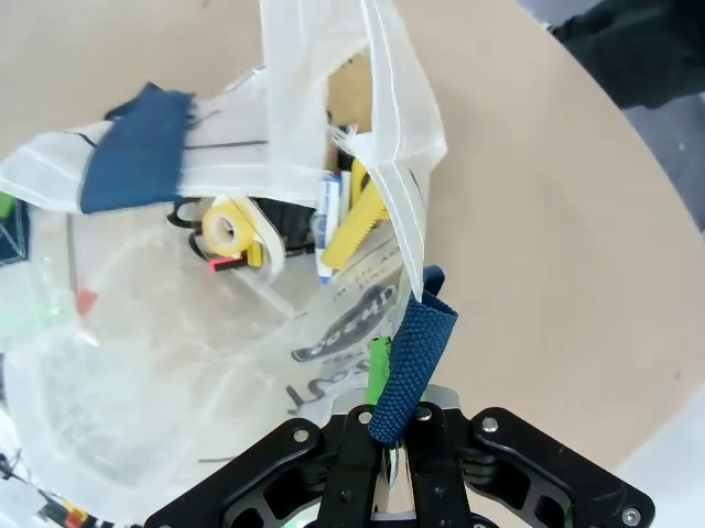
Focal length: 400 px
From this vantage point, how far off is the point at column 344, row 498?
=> The camera is 3.1 inches from the point at column 344, row 498.
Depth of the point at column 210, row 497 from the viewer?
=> Somewhere near 3.0 inches.
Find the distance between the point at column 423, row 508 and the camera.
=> Close to 2.7 inches.
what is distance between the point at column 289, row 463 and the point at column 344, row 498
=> approx 0.7 inches
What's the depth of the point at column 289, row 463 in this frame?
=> 3.5 inches or so.
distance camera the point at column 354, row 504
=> 2.9 inches.
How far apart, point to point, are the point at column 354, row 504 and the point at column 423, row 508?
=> Somewhere around 0.6 inches.
